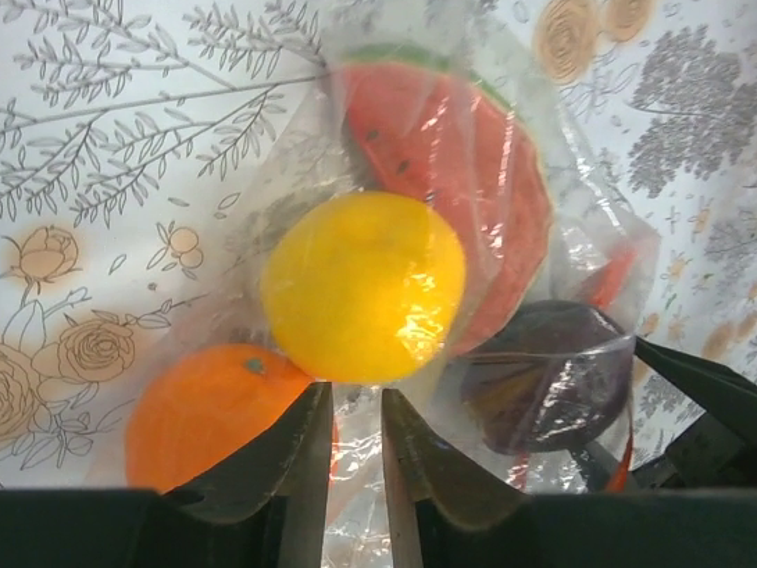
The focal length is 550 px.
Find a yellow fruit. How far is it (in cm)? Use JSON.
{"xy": [363, 284], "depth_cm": 16.9}
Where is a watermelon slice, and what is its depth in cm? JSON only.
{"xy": [443, 145], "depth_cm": 20.0}
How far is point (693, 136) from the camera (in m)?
0.319
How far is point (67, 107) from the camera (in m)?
0.165
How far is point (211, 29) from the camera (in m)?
0.175
